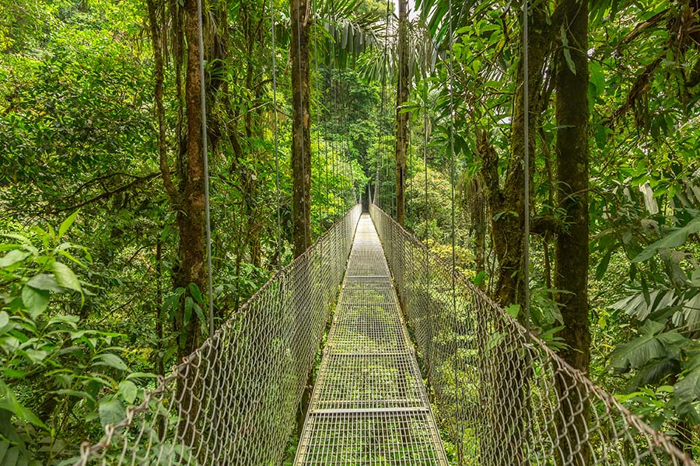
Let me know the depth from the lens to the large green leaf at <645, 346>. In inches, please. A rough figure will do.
132 inches
